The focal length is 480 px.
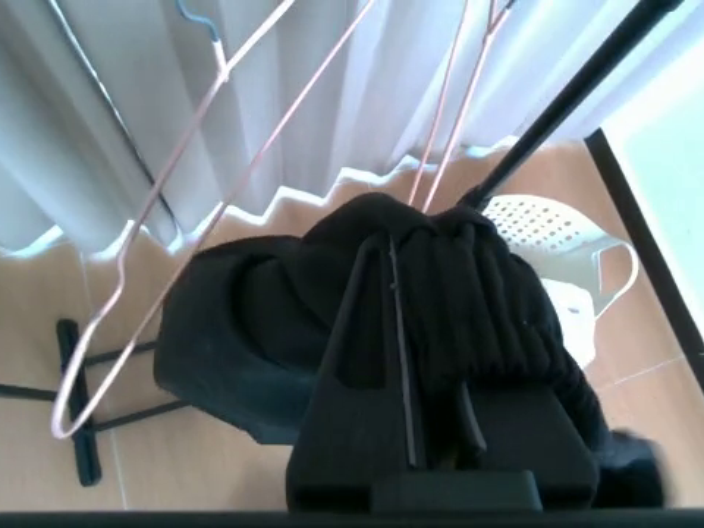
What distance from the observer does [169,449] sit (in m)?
1.207

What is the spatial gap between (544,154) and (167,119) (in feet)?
4.251

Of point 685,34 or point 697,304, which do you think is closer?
point 685,34

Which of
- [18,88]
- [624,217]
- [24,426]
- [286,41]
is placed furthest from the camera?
[624,217]

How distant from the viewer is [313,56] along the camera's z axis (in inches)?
35.47

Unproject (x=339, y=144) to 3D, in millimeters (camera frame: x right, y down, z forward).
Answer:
(-30, -304, 1220)

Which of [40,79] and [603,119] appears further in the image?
[603,119]

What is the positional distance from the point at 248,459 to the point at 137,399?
31.9 centimetres

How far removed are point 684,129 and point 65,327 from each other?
5.872 ft

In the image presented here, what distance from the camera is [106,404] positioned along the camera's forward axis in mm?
1208

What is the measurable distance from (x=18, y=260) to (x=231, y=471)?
2.562 ft

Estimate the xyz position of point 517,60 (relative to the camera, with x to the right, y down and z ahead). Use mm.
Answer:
(395, -486, 1121)

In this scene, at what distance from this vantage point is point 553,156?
1684 millimetres

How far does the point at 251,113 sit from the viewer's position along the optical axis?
0.978m

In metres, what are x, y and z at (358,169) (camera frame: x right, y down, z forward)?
(0.022, -0.294, 1.489)

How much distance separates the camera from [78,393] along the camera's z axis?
3.882ft

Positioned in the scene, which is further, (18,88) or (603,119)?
(603,119)

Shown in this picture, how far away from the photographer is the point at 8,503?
1.111m

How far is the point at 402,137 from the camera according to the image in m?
1.285

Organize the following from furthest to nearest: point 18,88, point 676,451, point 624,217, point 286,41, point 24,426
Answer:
point 624,217 > point 676,451 > point 24,426 > point 286,41 > point 18,88

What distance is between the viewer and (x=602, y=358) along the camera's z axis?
4.800ft

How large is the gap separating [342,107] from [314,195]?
46.6 cm

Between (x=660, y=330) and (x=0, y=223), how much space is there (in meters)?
1.895
